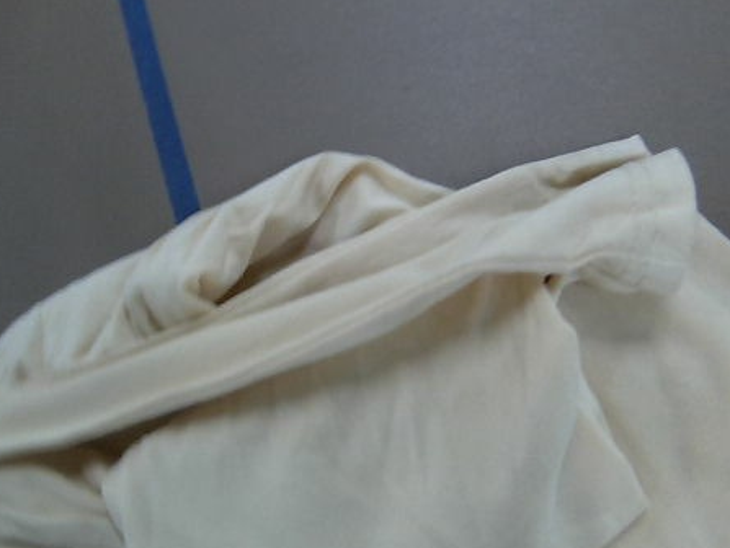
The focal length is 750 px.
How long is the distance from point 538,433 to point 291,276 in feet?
0.288

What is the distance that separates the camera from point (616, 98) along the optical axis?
0.273m

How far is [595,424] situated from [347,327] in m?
0.082

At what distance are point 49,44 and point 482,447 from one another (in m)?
0.222

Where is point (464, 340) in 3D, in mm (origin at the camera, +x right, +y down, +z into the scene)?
(30, 20, 226)

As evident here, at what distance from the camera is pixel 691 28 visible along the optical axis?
0.278 metres

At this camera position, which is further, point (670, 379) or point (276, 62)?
point (276, 62)

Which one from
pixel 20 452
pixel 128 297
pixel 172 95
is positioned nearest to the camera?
pixel 20 452

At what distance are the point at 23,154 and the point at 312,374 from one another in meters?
0.146

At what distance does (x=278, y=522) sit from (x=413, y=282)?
0.265 feet

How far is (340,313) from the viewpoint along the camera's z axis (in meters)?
0.229

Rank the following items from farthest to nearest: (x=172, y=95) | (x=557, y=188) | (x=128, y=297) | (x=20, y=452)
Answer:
1. (x=172, y=95)
2. (x=557, y=188)
3. (x=128, y=297)
4. (x=20, y=452)

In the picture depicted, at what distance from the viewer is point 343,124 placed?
0.276m

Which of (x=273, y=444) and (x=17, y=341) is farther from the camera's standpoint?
(x=17, y=341)

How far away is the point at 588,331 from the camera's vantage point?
0.797ft

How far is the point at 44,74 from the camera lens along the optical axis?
0.947 ft

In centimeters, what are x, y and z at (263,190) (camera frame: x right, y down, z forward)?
(-3.3, -2.7, 24.6)

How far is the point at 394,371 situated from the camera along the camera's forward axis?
22.7cm

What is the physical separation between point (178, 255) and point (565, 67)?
154mm

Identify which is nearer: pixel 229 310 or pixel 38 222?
pixel 229 310

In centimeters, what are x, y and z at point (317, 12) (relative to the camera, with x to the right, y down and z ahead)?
(-1.8, -9.9, 28.9)

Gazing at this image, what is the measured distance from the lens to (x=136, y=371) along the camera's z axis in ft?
0.737

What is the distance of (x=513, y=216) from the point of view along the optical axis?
0.247 metres
